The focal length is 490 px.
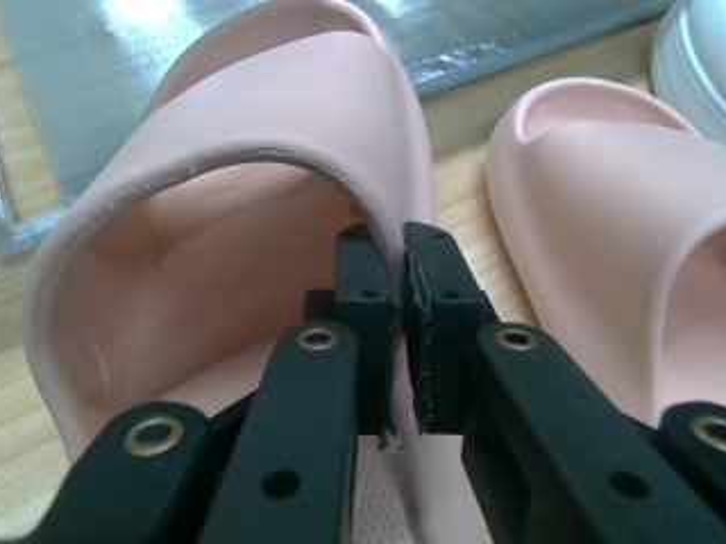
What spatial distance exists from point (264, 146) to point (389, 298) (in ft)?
0.133

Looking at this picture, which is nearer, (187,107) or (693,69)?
(187,107)

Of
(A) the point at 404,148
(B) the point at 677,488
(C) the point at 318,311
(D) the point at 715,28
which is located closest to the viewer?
(B) the point at 677,488

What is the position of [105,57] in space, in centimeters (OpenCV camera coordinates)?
(-14.6, -12.2, 27.6)

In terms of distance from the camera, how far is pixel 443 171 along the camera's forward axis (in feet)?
0.809

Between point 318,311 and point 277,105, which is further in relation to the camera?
point 277,105

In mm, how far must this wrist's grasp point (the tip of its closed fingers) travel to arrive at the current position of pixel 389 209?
16

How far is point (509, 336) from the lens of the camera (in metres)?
0.078

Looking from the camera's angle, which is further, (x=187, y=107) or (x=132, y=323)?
(x=132, y=323)

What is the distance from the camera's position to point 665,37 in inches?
11.27

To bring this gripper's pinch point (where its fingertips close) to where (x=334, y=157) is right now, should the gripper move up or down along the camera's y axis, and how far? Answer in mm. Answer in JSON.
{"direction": "up", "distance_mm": 25}

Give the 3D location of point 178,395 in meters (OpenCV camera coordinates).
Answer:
(-0.062, 0.041, 0.163)

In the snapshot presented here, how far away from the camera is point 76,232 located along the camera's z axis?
9.8 centimetres

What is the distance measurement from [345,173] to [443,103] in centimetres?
19.5

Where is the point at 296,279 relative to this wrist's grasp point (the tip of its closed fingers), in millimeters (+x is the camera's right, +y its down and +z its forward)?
(-33, 1, 67)

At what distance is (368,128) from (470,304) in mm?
64

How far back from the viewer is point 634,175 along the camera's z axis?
0.516 ft

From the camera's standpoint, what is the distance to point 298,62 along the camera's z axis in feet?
0.497

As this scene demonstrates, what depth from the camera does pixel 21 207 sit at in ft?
0.712

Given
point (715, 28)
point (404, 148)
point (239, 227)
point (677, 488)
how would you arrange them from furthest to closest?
1. point (715, 28)
2. point (239, 227)
3. point (404, 148)
4. point (677, 488)

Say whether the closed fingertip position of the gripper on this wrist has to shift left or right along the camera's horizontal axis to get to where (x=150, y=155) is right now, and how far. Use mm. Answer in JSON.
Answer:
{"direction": "left", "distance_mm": 52}

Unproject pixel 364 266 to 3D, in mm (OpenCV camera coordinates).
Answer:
(0, -1, 96)

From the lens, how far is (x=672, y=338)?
0.181m

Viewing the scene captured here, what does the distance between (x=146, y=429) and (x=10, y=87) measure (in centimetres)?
28.1

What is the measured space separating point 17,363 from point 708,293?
0.266 m

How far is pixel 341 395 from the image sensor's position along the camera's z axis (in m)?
0.064

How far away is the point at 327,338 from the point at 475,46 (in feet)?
0.914
